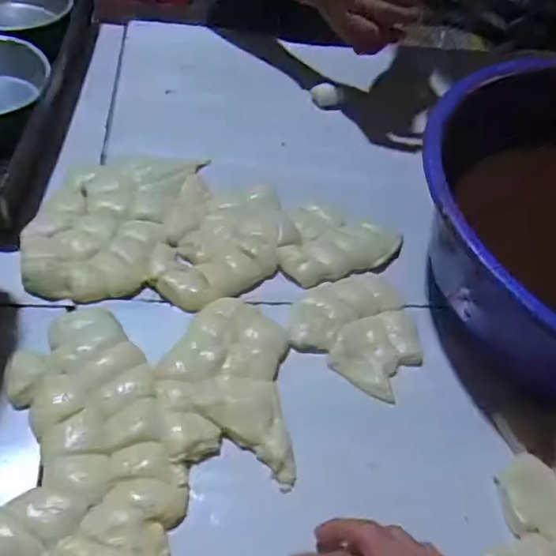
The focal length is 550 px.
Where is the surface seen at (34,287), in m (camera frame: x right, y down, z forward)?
(-0.222, 0.008, 0.501)

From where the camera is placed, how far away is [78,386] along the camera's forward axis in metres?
0.444

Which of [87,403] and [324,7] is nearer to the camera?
[87,403]

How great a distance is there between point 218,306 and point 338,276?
13.0 centimetres

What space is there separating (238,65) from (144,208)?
311mm

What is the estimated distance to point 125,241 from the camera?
545 millimetres

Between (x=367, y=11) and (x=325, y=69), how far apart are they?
549 millimetres

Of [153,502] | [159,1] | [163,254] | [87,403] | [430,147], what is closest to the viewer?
[153,502]

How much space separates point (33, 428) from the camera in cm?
42.1

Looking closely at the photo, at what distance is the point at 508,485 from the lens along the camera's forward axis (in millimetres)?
445

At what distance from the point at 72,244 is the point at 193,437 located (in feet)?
0.748

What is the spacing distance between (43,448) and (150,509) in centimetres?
9.6

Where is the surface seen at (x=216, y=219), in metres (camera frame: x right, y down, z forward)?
(-0.064, -0.061, 0.574)

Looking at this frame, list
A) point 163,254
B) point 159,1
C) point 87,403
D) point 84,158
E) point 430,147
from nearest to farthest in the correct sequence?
point 87,403
point 430,147
point 163,254
point 84,158
point 159,1

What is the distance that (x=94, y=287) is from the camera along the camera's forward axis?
0.513 meters

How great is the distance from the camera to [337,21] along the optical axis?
2.106ft

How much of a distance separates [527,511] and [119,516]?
0.311 metres

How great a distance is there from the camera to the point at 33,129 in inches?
23.02

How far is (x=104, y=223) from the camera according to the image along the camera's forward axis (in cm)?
55.5

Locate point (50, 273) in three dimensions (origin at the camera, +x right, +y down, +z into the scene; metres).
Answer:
(-0.209, -0.004, 0.504)

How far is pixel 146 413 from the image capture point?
1.420ft

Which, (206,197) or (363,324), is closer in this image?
(363,324)

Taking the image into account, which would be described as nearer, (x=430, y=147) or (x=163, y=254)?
(x=430, y=147)
